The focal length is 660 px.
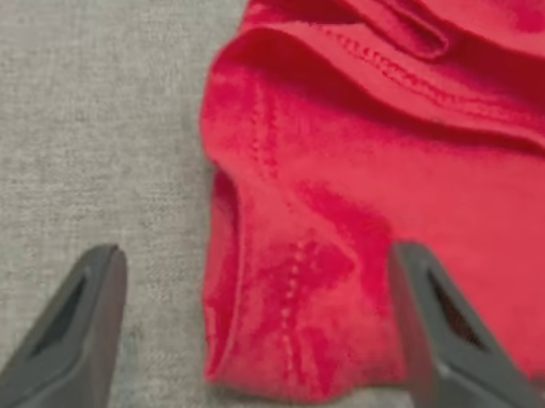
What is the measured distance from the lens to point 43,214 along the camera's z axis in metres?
0.13

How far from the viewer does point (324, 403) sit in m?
0.11

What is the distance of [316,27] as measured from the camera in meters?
0.16

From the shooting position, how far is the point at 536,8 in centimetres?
17.1

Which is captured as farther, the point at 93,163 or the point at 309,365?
the point at 93,163

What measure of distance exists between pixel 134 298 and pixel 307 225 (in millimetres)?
34

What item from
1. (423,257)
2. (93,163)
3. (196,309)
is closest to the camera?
(423,257)

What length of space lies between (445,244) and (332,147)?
3.2 centimetres

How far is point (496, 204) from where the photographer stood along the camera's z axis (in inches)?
5.40

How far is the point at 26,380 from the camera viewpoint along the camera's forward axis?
0.07 meters

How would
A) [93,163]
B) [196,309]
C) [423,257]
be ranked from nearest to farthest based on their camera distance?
[423,257] → [196,309] → [93,163]

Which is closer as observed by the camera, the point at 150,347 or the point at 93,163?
the point at 150,347

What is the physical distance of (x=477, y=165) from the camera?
0.14 metres

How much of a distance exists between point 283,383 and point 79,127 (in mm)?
75

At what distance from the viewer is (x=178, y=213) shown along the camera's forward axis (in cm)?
13.5

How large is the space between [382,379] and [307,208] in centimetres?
3.5

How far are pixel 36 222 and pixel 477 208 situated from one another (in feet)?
0.29

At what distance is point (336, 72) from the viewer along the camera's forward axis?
0.483 ft

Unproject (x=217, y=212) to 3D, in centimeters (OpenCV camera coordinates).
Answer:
(-1.1, 0.2, 13.0)

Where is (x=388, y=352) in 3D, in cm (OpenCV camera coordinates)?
(2.0, 2.5, 11.4)

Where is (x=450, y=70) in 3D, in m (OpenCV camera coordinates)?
(0.043, -0.032, 0.159)

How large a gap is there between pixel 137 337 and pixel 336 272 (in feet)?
0.12
